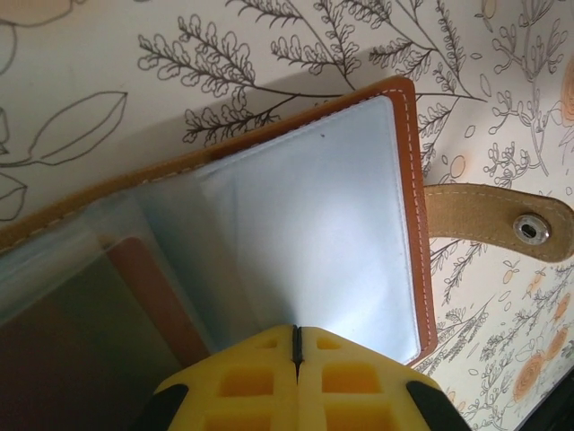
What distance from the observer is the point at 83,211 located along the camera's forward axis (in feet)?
0.22

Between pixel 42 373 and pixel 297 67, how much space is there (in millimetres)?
83

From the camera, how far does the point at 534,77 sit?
14.6cm

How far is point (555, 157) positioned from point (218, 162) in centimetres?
18.4

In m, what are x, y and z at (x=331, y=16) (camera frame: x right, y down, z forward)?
(0.010, -0.050, 0.088)

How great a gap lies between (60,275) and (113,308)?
11 millimetres

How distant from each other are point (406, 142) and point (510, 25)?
0.253 ft

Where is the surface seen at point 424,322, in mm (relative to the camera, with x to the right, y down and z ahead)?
(49, 39, 127)

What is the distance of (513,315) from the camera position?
204 mm

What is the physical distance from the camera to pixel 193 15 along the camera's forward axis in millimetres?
71

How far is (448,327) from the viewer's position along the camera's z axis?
166mm

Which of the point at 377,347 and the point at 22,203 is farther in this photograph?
the point at 377,347

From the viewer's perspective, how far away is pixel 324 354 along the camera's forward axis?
7.3 cm

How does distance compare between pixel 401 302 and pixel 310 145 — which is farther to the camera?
pixel 401 302

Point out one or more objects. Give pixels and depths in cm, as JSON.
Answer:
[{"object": "card holder", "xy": [314, 216], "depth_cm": 8.7}]

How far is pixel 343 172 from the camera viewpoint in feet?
0.29

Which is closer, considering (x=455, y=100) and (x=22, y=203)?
(x=22, y=203)

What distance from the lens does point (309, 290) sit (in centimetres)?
9.4
